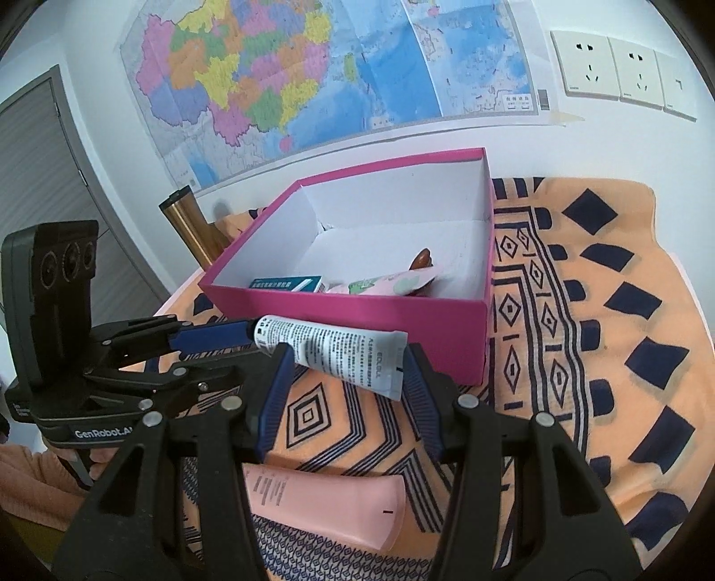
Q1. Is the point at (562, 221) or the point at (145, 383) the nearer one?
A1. the point at (145, 383)

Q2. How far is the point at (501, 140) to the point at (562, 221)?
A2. 5.3 inches

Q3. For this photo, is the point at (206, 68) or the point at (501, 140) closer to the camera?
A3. the point at (501, 140)

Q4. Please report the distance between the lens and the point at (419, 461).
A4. 6.4 inches

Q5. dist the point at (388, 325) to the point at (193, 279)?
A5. 21.7 inches

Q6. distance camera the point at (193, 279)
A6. 22.5 inches

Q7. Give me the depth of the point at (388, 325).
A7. 7.0 inches

